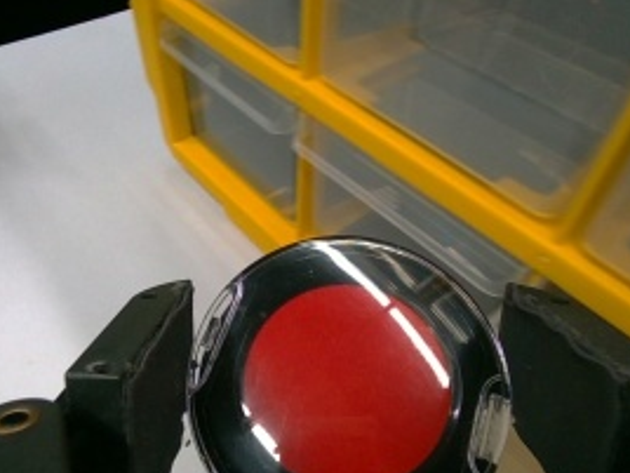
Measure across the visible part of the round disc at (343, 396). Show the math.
Physical size: about 5.2 cm
Edge pixels: (189, 396), (508, 396)
Size in the image = 508 - 189 = 319 px
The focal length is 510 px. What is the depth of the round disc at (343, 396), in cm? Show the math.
Distance from the camera = focal length * physical size / size in the image = 510 * 5.2 / 319 = 8.3 cm
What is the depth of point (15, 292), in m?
0.295
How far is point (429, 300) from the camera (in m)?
0.088
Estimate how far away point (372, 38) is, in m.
0.184
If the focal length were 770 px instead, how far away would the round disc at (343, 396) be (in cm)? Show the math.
Distance from the camera = focal length * physical size / size in the image = 770 * 5.2 / 319 = 12.6 cm
